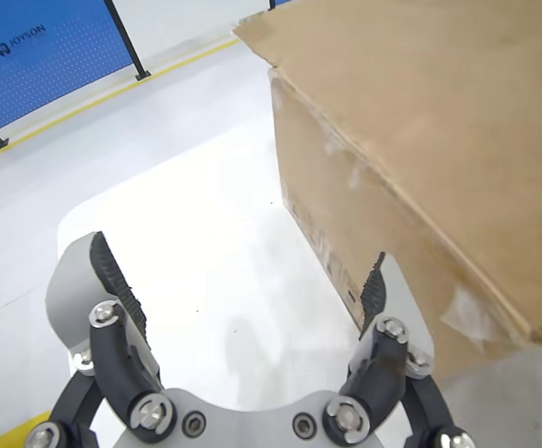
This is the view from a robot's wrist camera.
Input: How far is pixel x=57, y=114 from where the picture was taken?
Output: about 2.19 m
Input: How much is the distance from pixel x=351, y=329 to pixel x=73, y=68?
Output: about 2.90 m
Input: Pixel x=351, y=329 or pixel x=133, y=75: which one is nearer the camera?
Output: pixel x=351, y=329
Input: If I'm looking through this camera, how far away is pixel x=251, y=170?
Output: about 0.39 m
